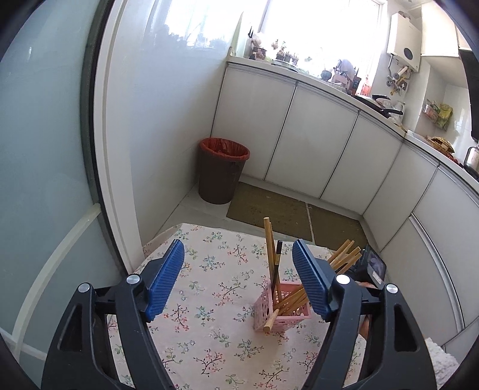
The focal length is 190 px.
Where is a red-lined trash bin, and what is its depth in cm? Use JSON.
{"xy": [223, 159], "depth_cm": 82.7}
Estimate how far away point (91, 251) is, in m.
0.213
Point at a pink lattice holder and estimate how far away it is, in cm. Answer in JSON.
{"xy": [263, 306], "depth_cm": 28.4}
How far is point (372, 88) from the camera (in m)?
1.076
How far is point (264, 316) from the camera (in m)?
0.268
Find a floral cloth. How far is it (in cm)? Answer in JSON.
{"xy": [208, 346], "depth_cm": 24.8}
